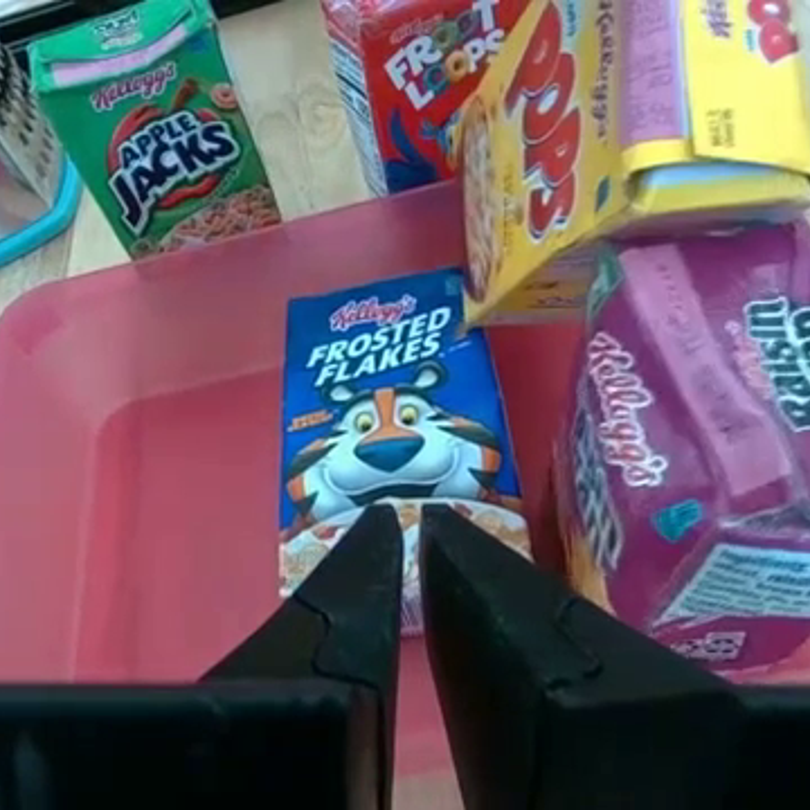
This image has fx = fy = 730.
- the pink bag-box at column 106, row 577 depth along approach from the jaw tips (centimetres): 13.7
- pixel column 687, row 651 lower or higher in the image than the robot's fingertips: lower
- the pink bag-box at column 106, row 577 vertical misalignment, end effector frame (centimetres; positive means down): 9.9
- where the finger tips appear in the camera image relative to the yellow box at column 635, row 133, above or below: below
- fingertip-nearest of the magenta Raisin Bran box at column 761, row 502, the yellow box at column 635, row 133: magenta Raisin Bran box
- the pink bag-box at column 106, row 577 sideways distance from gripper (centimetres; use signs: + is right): -9.5
